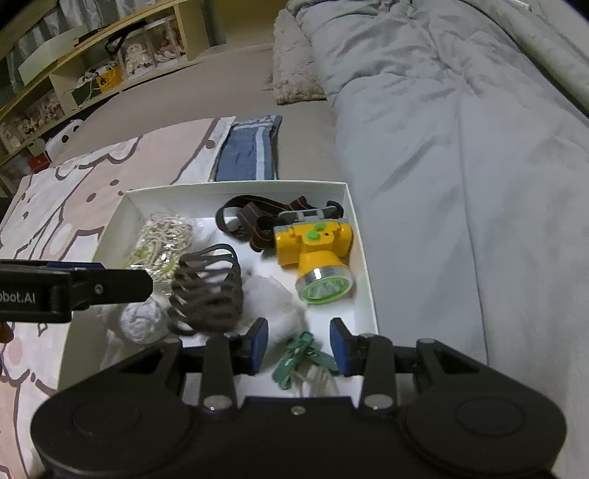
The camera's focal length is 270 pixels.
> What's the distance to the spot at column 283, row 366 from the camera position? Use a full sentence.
From where the picture was taken, the spot at column 283, row 366 is about 19.9 centimetres away.
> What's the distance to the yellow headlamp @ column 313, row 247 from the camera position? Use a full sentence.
From where the picture was taken, the yellow headlamp @ column 313, row 247 is about 23.3 centimetres away.
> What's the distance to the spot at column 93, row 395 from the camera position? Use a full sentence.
From where the picture was taken, the spot at column 93, row 395 is about 4.6 centimetres away.
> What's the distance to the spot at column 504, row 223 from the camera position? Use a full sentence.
From where the picture was taken, the spot at column 504, row 223 is about 13.1 centimetres away.
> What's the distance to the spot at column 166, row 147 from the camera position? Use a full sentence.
From where the picture was taken, the spot at column 166, row 147 is about 40.7 centimetres away.
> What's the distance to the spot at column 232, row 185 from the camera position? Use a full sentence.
From where the picture was taken, the spot at column 232, row 185 is about 28.2 centimetres away.
